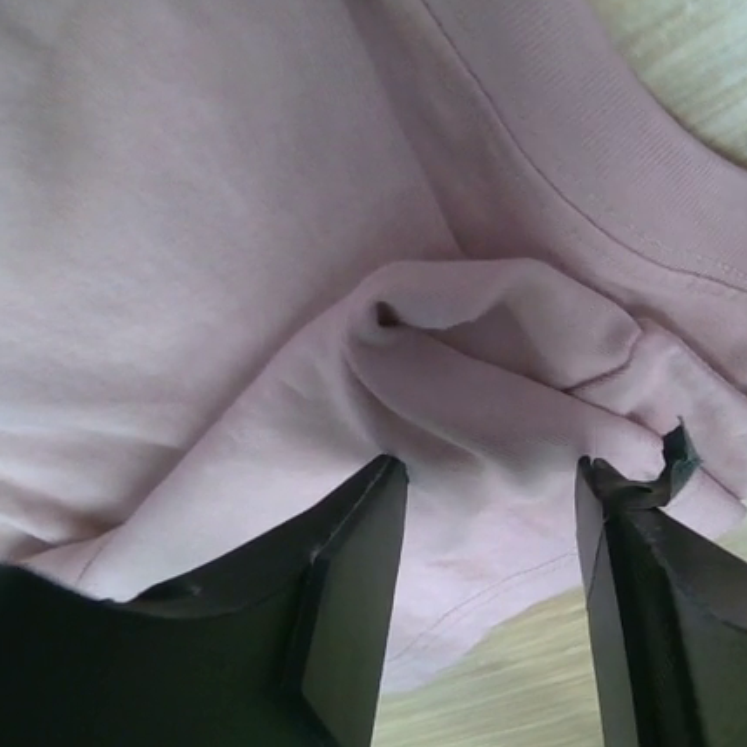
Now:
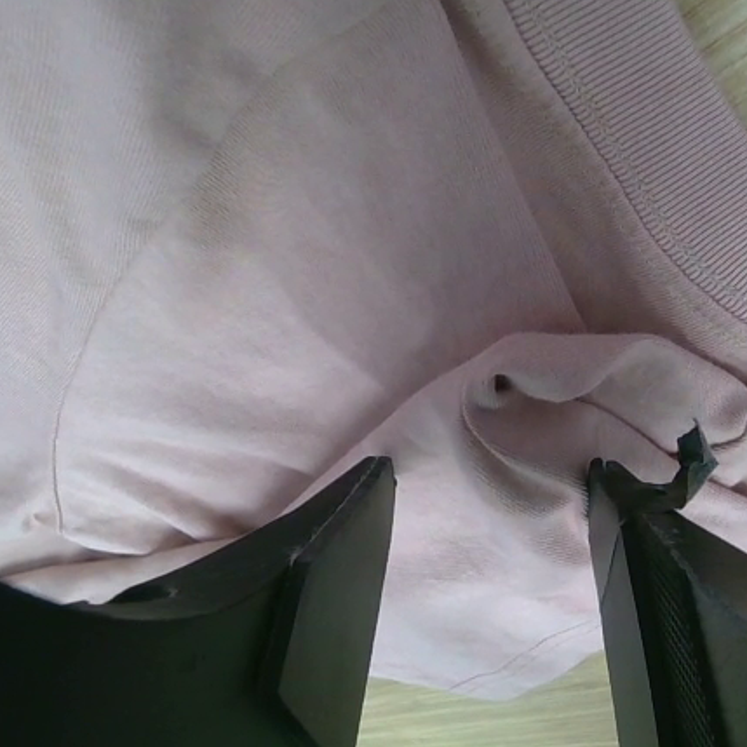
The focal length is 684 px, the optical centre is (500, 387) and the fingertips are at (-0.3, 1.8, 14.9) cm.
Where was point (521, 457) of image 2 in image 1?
[409, 399]
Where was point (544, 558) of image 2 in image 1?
[441, 515]
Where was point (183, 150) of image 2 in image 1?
[6, 47]
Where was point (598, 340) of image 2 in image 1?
[478, 266]
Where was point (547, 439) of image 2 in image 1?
[435, 375]
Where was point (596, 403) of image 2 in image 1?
[482, 330]
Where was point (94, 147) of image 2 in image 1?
out of view
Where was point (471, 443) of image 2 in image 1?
[354, 387]
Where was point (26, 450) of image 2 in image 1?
out of view
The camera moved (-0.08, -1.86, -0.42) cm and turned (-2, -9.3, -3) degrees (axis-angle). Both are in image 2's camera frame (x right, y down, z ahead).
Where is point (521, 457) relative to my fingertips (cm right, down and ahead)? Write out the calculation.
Same point in image 1: (409, 399)
Lens distortion: small
Without the rotation = (409, 399) rotated by (2, 9.3, 3) degrees = (521, 373)
Shift in y = 373 - 457 = -84 px
Pixels from centre = 373 - 387 = -14 px
Depth = (focal length * move down - pixels from centre * move ahead) / shift = (684 * (-1.86) - (-14) * (-0.42)) / (-84) = (-1272.24 - 5.88) / (-84) = -1278.12 / (-84) = 15.2 cm
Right of the camera = (x - centre x) * depth / focal length = (521 - 500) * 15.2 / 684 = 0.5 cm
Down from the camera = (y - centre y) * depth / focal length = (457 - 387) * 15.2 / 684 = 1.6 cm
Offset = (right, down, depth) - fingertips = (0.5, 1.6, 15.2) - (-0.3, 1.8, 14.9) = (0.8, -0.2, 0.3) cm
Between the fingers? yes
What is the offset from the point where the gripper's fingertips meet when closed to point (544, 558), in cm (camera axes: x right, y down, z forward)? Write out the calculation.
Same point in image 1: (441, 515)
Lens distortion: small
Without the rotation = (441, 515) rotated by (2, 9.3, 3) degrees = (546, 490)
Shift in y = 490 - 558 = -68 px
Pixels from centre = 490 - 387 = 103 px
Depth = (focal length * move down - pixels from centre * move ahead) / shift = (684 * (-1.86) - 103 * (-0.42)) / (-68) = (-1272.24 - (-43.26)) / (-68) = -1228.98 / (-68) = 18.1 cm
Right of the camera = (x - centre x) * depth / focal length = (544 - 500) * 18.1 / 684 = 1.2 cm
Down from the camera = (y - centre y) * depth / focal length = (558 - 387) * 18.1 / 684 = 4.5 cm
Offset = (right, down, depth) - fingertips = (1.2, 4.5, 18.1) - (-0.3, 1.8, 14.9) = (1.5, 2.7, 3.2) cm
Between the fingers? no
